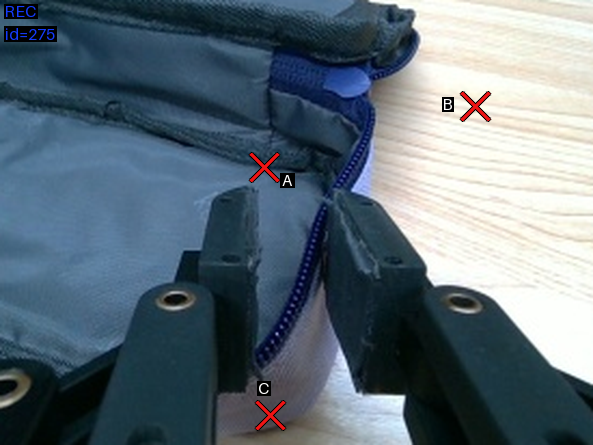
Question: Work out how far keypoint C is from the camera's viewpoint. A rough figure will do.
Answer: About 10 cm.

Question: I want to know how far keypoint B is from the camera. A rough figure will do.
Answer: About 19 cm.

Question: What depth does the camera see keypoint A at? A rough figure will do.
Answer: About 16 cm.

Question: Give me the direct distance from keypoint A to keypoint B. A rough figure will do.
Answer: About 9 cm.

